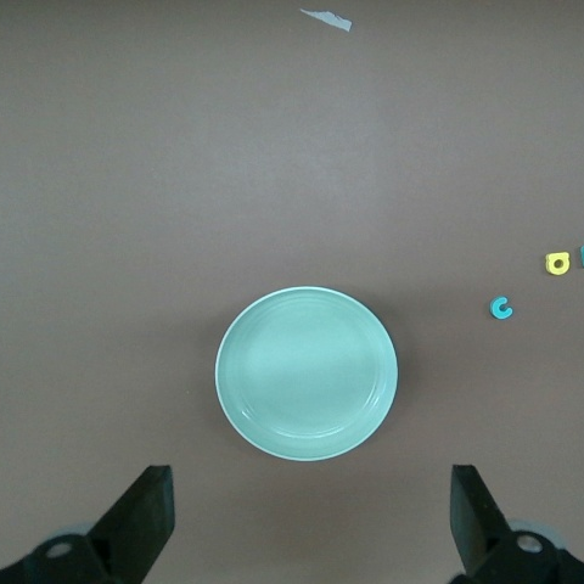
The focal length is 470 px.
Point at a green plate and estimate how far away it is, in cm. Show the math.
Position in the image: (305, 365)
Opposite edges: (215, 374), (397, 374)
Apparent size = 397 - 215 = 182 px
True size ≈ 19.8 cm
Distance from the camera = focal length × true size / apparent size = 470 × 19.8 / 182 = 51.1 cm
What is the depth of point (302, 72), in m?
0.492
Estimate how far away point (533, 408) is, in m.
0.562
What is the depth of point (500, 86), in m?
0.506
